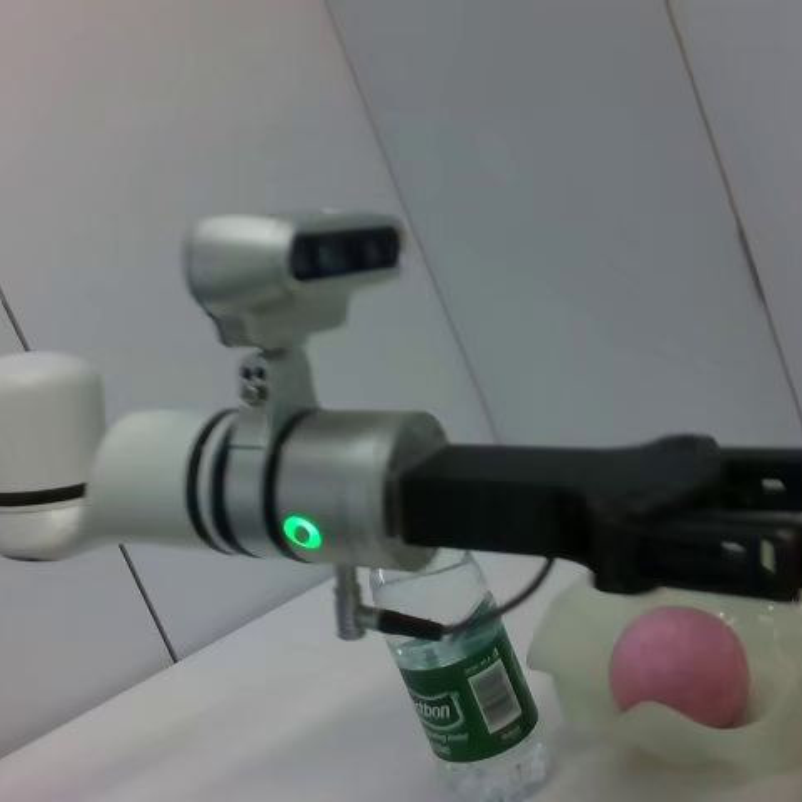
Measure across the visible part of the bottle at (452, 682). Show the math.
True size ≈ 5.7 cm
Edge pixels: (411, 699), (515, 658)
Size in pixels = √((515 - 411)² + (699 - 658)²) = 112 px
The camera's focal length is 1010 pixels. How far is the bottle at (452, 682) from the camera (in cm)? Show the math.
Depth = focal length × true size / size in pixels = 1010 × 5.7 / 112 = 51.4 cm
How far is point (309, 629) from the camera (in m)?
0.84
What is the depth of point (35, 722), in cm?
86.3
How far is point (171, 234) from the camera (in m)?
0.90
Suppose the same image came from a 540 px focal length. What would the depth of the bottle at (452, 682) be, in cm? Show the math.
Depth = focal length × true size / size in pixels = 540 × 5.7 / 112 = 27.5 cm
